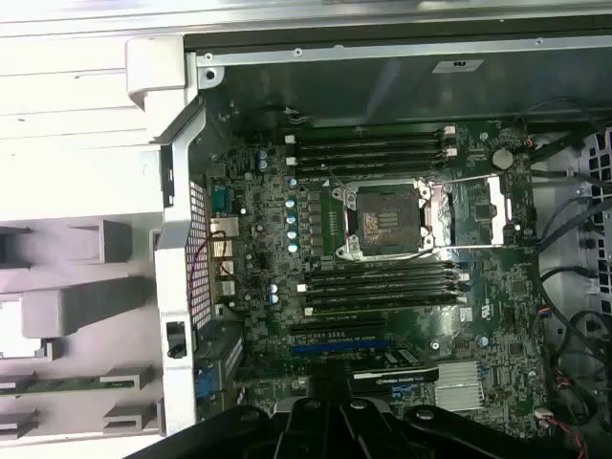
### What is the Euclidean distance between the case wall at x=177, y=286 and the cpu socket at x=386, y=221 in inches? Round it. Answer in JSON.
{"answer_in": 9}

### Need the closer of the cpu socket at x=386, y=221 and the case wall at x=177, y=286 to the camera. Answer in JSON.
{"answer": "case wall"}

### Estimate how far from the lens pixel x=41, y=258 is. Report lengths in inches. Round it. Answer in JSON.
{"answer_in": 14}

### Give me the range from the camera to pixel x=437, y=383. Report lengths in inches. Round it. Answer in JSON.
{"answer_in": 14}

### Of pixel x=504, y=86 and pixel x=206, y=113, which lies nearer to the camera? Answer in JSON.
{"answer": "pixel x=206, y=113"}

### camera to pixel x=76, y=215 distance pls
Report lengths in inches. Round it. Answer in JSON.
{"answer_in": 15}

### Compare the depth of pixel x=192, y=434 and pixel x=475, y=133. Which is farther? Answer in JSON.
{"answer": "pixel x=475, y=133"}

